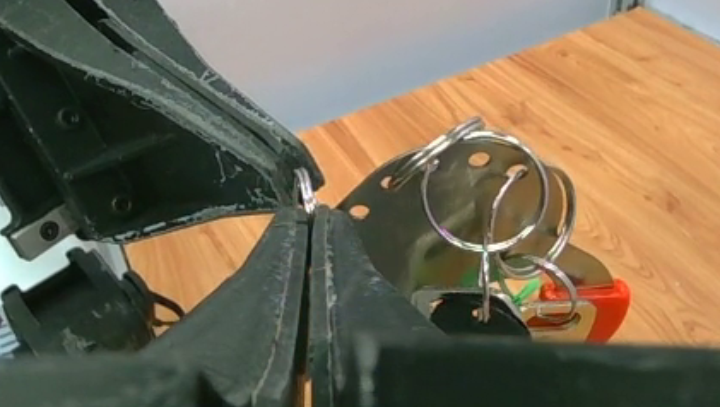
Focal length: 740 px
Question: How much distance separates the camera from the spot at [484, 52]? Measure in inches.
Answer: 37

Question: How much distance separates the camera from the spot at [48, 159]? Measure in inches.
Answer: 8

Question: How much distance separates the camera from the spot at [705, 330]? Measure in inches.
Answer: 23

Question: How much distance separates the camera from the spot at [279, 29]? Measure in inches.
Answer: 30

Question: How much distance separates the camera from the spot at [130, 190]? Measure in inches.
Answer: 8

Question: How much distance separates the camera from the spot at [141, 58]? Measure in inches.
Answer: 7

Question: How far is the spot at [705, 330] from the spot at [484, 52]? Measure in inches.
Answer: 18

